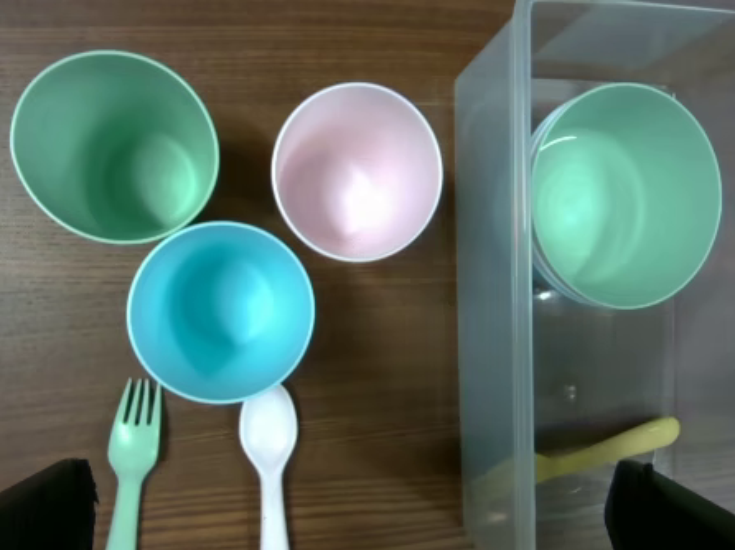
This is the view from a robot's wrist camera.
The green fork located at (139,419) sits 23.2cm from the gripper's fingertips.
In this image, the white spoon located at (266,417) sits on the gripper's left.
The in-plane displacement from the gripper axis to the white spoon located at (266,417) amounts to 5.0cm left and 12.4cm down.
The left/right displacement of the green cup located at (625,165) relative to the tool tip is 16.7cm right.
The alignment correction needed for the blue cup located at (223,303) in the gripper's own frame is 7.3cm left and 6.3cm down.
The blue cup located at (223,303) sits 21.9cm from the gripper's fingertips.
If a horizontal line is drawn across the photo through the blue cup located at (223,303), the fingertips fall below it.
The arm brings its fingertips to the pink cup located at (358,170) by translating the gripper 0.3cm right, 0.2cm up and 24.1cm forward.
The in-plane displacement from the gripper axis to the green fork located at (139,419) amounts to 11.7cm left and 11.7cm down.
